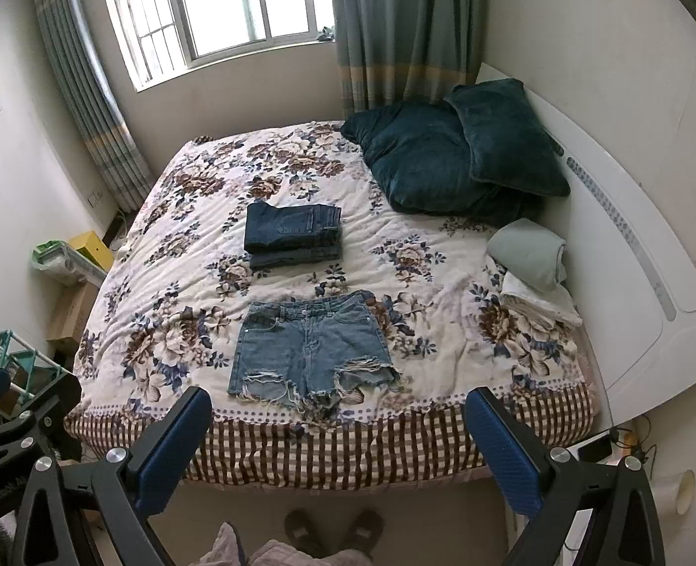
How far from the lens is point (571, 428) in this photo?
614mm

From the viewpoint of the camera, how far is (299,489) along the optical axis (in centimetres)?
60.9

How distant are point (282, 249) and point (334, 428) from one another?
0.576 metres

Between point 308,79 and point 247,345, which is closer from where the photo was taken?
point 247,345

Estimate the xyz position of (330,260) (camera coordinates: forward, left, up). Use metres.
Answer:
(0.998, 0.059, 0.075)

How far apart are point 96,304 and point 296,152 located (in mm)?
1196

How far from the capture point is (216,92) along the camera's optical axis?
5.164 ft

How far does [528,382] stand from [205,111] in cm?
228.3

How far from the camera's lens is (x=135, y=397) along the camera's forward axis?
0.710 metres

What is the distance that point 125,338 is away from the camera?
83.4 centimetres

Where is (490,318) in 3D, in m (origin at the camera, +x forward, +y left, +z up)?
(0.841, -0.433, -0.103)

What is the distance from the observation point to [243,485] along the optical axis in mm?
606

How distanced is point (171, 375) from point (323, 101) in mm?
1791

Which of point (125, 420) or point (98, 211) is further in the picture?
point (98, 211)

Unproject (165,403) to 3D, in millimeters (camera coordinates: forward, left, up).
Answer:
(704, 522, -339)

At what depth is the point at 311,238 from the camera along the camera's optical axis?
950 millimetres

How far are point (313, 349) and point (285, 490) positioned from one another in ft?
1.280

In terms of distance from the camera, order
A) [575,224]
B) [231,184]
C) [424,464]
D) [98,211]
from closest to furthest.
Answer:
[424,464], [575,224], [231,184], [98,211]

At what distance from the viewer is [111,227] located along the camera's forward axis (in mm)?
1932

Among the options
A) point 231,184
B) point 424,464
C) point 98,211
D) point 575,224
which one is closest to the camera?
point 424,464

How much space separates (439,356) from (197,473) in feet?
2.393

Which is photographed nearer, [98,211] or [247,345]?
[247,345]

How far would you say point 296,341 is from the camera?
2.699 feet
